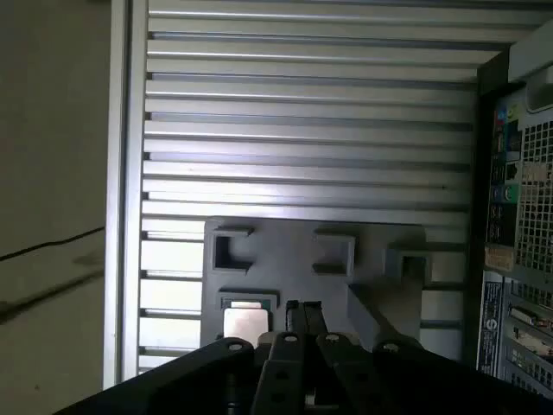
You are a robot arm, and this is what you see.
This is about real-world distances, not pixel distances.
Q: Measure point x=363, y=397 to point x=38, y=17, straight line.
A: Around 152 centimetres
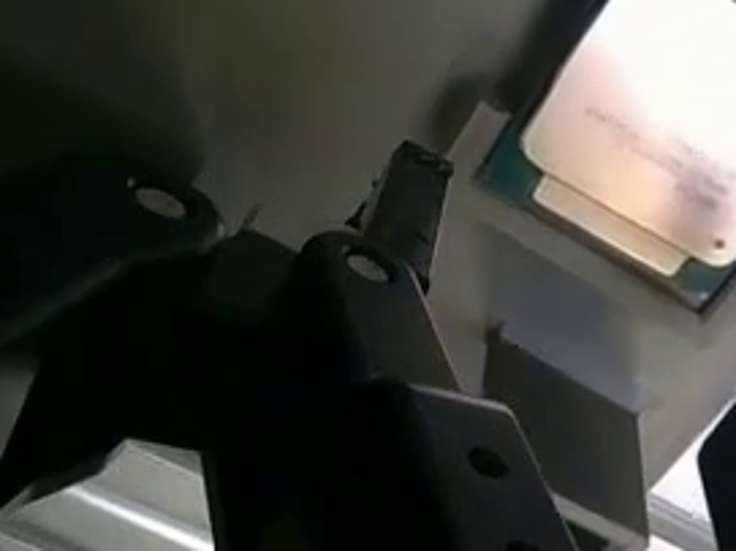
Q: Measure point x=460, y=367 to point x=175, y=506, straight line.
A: Around 8 centimetres
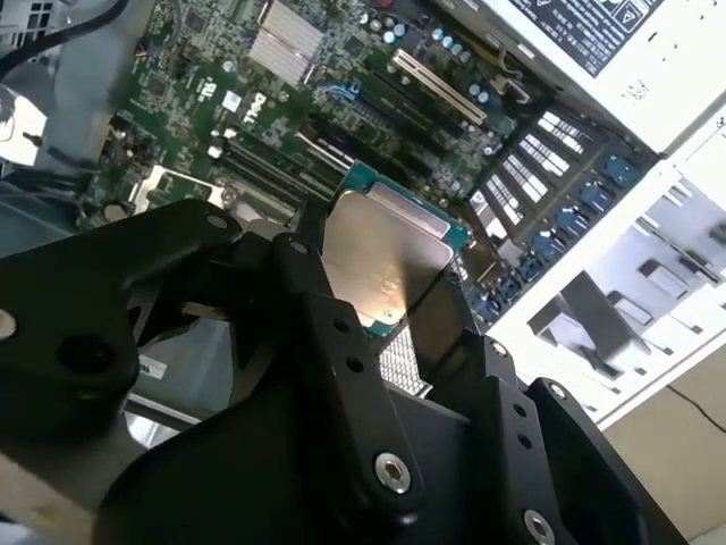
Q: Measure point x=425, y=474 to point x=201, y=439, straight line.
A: Around 4 centimetres
